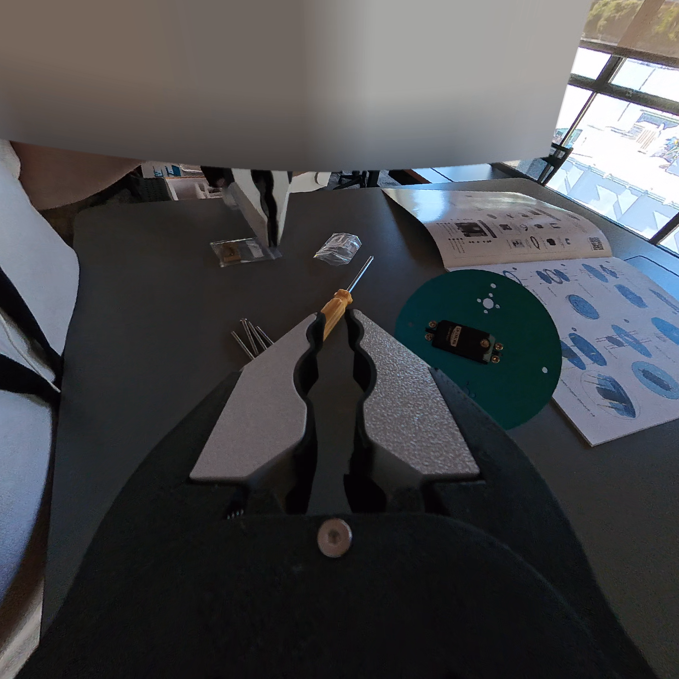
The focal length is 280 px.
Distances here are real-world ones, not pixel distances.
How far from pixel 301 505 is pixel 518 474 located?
0.409ft

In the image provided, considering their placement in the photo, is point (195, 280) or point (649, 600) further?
point (195, 280)

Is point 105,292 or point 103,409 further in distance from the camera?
point 105,292

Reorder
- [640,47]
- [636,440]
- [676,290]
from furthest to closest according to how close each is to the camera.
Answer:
1. [640,47]
2. [676,290]
3. [636,440]

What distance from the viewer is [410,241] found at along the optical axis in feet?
1.17

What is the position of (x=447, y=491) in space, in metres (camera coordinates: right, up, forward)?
(0.023, -0.033, 0.061)

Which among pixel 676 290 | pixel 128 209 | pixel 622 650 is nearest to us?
pixel 622 650

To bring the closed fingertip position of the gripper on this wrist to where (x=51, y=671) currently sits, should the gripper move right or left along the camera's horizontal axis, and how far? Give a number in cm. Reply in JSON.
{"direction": "left", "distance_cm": 3.9}

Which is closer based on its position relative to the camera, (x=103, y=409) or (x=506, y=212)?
(x=103, y=409)

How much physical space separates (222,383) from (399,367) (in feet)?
0.19

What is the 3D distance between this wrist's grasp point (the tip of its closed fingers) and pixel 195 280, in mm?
169

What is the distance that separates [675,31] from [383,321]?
365.8cm

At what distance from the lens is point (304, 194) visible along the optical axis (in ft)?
1.30

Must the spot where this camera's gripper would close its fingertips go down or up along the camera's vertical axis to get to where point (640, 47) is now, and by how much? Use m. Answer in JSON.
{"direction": "up", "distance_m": 2.215}

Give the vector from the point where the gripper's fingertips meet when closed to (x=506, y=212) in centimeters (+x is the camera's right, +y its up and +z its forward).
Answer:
(24.8, 17.4, 26.7)

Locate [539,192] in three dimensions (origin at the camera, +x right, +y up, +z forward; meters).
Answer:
(0.384, 0.283, 0.548)

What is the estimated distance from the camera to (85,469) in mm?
151

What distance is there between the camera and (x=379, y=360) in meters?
0.10

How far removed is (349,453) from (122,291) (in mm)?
223

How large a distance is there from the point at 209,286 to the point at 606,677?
0.914ft

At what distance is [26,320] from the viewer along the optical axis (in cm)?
16.0

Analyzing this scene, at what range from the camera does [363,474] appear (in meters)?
0.17

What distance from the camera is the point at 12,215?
17.7cm

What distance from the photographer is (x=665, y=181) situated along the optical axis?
2.37m

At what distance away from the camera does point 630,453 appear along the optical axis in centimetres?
20.5

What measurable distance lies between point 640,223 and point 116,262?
12.625ft

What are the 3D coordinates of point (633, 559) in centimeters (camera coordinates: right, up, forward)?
(16.6, -12.4, 16.1)
